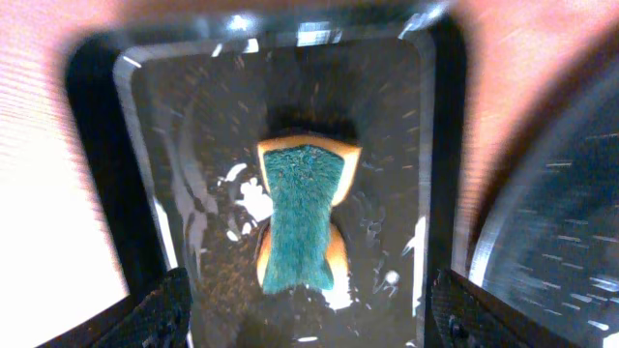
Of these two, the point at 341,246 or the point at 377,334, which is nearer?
the point at 341,246

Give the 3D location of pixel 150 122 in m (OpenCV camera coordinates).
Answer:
(-0.099, -0.032, 0.193)

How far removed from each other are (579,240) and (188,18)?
0.939ft

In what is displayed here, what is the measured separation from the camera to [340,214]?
0.688 feet

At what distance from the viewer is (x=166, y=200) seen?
20.8cm

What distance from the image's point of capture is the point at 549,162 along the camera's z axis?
0.640 feet

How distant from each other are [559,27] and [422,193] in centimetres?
12.1

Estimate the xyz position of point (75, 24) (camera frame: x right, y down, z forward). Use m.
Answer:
(-0.135, -0.086, 0.178)

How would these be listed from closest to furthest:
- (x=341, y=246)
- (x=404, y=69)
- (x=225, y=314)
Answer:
1. (x=404, y=69)
2. (x=341, y=246)
3. (x=225, y=314)

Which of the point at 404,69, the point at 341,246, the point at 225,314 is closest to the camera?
the point at 404,69

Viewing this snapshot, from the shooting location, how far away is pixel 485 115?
191 mm

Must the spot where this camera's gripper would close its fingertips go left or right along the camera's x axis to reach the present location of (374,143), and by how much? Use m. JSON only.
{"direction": "right", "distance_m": 0.040}

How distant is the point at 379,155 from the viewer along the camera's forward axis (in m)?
0.197

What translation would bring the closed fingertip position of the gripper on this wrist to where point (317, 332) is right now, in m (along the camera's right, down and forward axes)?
(0.006, 0.087, 0.145)

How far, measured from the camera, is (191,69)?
0.603ft

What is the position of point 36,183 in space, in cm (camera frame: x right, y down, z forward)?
(-18.4, 0.6, 20.8)

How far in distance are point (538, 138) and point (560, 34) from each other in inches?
2.36

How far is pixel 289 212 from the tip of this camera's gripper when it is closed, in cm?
7.6

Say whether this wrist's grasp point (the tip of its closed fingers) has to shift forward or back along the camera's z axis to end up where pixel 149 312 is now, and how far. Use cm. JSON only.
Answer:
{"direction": "back", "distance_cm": 2.1}

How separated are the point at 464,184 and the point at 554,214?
0.064 m

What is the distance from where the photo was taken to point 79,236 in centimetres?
21.9

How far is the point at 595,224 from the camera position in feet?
0.677

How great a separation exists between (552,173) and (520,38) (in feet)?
0.284

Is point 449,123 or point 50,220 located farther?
point 50,220

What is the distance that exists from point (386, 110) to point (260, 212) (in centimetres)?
10.4

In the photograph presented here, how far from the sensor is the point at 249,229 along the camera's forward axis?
21.4 cm

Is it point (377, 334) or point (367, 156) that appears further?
point (377, 334)
